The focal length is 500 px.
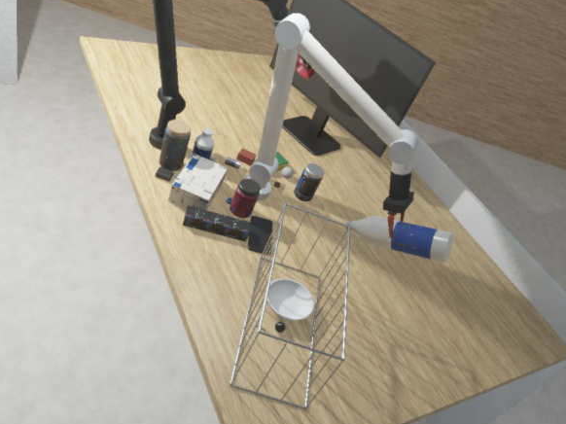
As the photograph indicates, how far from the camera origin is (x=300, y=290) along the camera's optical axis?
1309mm

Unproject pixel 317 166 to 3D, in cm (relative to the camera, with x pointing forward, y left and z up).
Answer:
(158.7, -11.0, 14.4)

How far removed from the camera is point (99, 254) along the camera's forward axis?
6.961ft

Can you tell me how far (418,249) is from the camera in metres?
1.417

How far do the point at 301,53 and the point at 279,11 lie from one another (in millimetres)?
269

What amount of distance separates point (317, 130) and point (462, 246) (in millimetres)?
677

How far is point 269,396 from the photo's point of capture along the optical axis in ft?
3.525

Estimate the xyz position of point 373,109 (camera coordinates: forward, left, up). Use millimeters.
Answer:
(1306, -237, 268)

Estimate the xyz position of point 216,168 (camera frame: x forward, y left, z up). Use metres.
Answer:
(1.491, 0.199, 0.129)

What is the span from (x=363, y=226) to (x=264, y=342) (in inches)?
20.00

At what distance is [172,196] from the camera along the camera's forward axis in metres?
1.401

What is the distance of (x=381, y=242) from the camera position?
1473 mm

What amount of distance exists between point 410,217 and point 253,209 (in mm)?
616

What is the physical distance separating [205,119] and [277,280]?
756 millimetres

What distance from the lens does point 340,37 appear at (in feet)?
5.623

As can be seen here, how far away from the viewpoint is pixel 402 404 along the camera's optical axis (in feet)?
3.879

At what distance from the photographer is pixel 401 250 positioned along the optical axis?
1456mm
